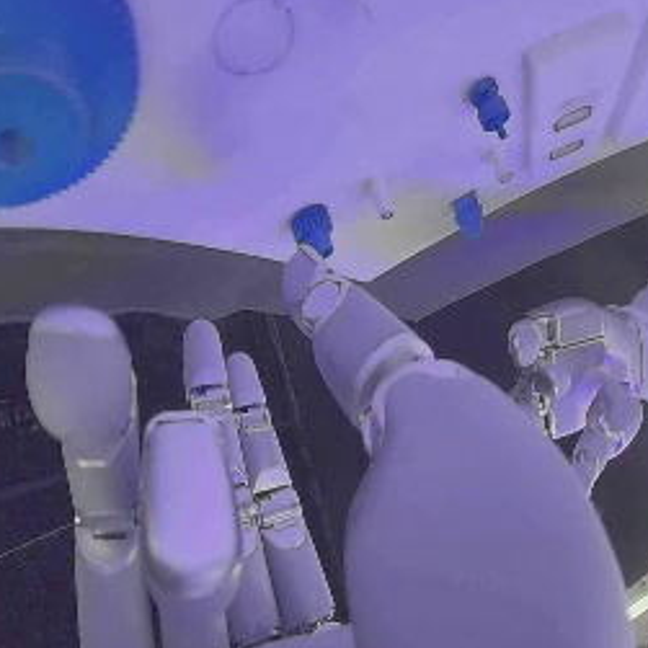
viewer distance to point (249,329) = 30 inches
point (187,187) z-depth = 5 inches
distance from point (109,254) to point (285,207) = 4 inches
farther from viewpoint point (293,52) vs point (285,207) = point (285,207)
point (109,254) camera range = 6 inches
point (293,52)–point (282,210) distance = 3 inches
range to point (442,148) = 7 inches
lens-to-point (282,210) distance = 7 inches
